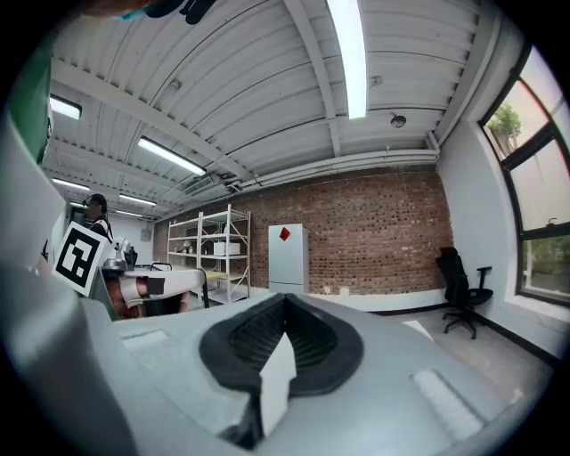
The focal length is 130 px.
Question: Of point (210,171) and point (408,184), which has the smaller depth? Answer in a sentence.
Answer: Of point (408,184) and point (210,171), the one nearer the lens is point (408,184).

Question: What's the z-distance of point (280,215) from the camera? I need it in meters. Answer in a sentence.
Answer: The distance between the lens and point (280,215) is 2.61 metres.

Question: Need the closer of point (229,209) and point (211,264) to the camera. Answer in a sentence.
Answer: From the camera's viewpoint, the closer of point (229,209) and point (211,264) is point (229,209).

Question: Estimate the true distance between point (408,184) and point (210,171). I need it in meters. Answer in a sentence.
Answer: The real-world distance between point (408,184) and point (210,171) is approximately 3.86 metres.

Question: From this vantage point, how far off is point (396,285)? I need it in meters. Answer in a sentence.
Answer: In this image, the depth of point (396,285) is roughly 1.65 metres.

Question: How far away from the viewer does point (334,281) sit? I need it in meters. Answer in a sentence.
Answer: Point (334,281) appears at a camera distance of 2.06 metres.

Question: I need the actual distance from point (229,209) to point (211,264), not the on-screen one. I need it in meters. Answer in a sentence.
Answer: distance from point (229,209) to point (211,264) is roughly 1.73 metres

